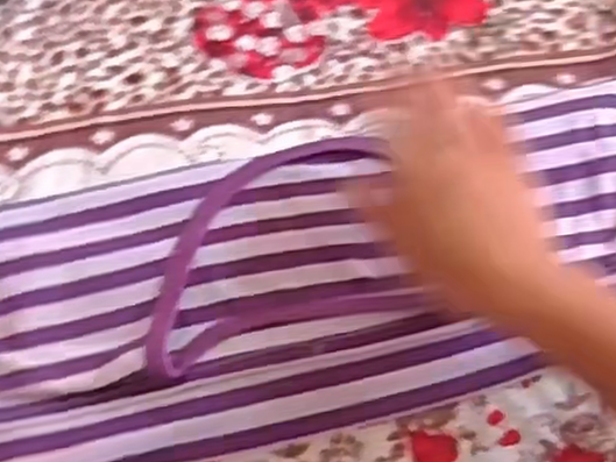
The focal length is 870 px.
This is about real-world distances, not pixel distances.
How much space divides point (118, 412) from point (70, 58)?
0.252m

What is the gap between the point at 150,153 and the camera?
0.533 metres

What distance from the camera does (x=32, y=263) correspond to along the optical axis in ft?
1.590

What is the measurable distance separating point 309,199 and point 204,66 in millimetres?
150

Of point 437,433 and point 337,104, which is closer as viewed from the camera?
point 437,433

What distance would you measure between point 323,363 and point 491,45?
0.247 meters

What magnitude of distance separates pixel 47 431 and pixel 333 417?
5.38 inches

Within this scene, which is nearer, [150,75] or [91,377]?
[91,377]

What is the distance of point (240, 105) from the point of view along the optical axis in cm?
54.8

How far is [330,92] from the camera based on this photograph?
55.2 cm

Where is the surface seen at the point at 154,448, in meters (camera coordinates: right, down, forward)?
(-0.073, 0.107, 0.442)

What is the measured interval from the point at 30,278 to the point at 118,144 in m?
0.102

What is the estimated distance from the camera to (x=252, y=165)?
49.3cm

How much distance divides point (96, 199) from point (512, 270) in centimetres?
24.6

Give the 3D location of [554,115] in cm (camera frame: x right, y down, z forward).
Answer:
(14.6, -6.8, 49.5)

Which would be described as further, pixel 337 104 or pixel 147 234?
pixel 337 104

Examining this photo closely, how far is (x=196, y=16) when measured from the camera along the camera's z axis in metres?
0.594

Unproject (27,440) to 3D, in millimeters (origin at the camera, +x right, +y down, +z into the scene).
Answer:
(-131, 100, 438)

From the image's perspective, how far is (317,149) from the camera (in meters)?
0.497

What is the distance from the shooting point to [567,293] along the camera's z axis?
0.361 meters

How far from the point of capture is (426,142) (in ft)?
1.415
